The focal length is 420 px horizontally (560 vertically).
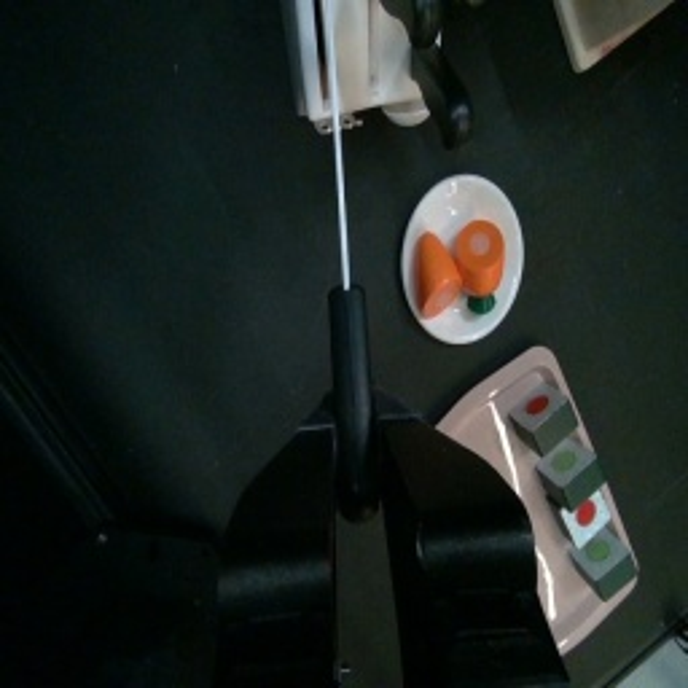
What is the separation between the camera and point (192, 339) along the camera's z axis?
325 mm

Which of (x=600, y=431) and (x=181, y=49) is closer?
(x=181, y=49)

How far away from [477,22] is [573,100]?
0.284 ft

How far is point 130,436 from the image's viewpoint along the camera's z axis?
334 millimetres

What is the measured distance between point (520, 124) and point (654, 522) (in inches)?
11.78

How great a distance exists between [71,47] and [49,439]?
213 millimetres

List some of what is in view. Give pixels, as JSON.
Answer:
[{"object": "cleaver", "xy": [345, 243]}]

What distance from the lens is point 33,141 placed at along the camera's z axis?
0.964 feet

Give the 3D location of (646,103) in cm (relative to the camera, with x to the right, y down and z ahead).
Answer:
(23.1, -14.0, 32.0)

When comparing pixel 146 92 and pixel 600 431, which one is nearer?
pixel 146 92

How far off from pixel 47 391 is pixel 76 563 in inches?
4.03

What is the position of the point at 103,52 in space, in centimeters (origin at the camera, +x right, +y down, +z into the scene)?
(-16.7, -15.3, 28.8)

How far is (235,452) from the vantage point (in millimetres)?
343

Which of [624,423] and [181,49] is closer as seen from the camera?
[181,49]

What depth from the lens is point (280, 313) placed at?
32.7 cm

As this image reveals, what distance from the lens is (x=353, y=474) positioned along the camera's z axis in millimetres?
112

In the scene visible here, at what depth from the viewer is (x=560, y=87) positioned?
31.3 cm

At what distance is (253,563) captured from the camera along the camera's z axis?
2.77 inches
